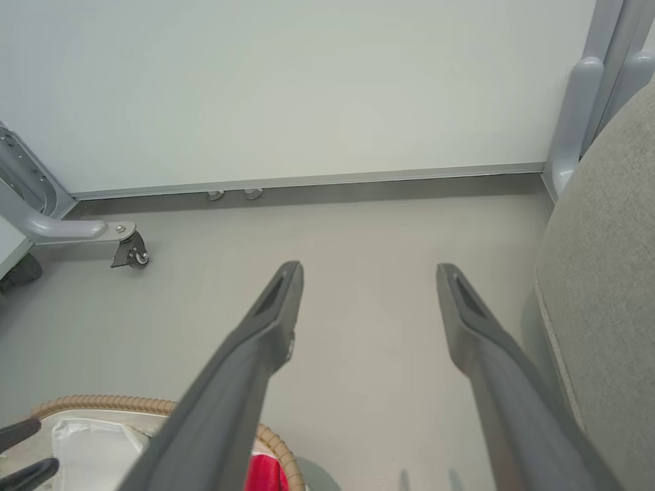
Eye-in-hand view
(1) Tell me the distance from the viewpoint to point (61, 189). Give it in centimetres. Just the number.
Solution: 73.3
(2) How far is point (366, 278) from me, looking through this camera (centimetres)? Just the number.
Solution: 52.5
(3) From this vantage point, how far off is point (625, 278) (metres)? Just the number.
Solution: 0.183
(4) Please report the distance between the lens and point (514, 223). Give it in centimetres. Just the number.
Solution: 53.8
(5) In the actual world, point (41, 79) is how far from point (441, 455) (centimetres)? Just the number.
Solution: 78.6
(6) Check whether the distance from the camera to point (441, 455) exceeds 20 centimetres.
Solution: Yes
